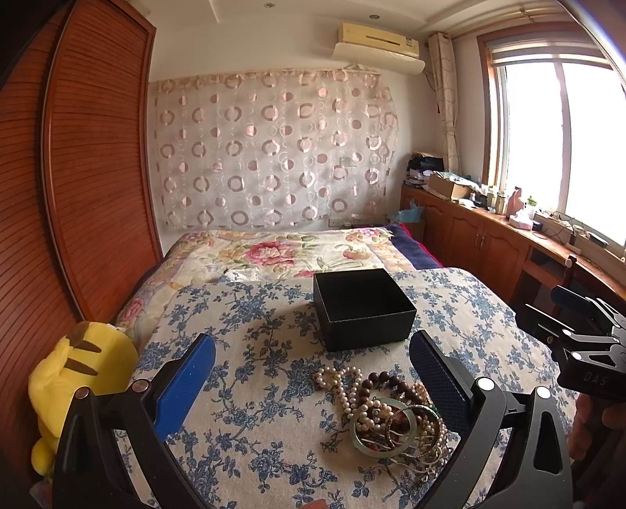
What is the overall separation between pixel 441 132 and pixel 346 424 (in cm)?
257.7

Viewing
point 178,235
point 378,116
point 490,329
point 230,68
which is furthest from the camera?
point 178,235

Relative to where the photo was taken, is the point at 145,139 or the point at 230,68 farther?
the point at 230,68

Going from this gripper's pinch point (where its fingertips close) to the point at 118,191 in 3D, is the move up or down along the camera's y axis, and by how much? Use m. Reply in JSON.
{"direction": "up", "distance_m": 0.369}

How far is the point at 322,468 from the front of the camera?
6.85 inches

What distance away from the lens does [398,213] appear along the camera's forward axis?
74.36 inches

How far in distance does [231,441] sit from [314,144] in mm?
2182

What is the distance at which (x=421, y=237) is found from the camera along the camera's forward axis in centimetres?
197.4

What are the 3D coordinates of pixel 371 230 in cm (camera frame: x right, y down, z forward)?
(39.5, -24.1, 158.3)

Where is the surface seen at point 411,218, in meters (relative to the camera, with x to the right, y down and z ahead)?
(0.843, -0.410, 1.915)

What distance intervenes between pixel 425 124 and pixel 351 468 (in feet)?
8.912

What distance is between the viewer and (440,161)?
6.314 ft

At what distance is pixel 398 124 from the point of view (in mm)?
1971

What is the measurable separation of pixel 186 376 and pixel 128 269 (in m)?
1.128

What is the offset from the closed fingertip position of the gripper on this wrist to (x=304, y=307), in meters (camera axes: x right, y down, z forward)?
(-0.014, 0.037, 0.283)

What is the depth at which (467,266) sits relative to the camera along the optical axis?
4.863 ft

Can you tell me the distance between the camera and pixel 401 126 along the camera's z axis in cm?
198.2

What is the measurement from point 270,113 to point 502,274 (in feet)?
7.086

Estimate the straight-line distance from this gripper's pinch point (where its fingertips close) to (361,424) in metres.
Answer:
0.161

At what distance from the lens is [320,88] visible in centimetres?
171.6

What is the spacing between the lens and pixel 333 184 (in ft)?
7.076

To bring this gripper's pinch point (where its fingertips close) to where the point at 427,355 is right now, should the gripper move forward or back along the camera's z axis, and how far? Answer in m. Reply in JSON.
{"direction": "back", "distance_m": 0.042}

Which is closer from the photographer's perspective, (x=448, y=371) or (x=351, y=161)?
(x=448, y=371)

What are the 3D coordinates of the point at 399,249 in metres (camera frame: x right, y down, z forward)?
(0.513, -0.103, 1.360)

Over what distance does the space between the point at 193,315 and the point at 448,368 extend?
408 millimetres

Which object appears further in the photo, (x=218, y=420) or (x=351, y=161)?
(x=351, y=161)

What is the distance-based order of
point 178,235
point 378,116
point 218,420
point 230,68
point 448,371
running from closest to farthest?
point 448,371 < point 218,420 < point 230,68 < point 378,116 < point 178,235
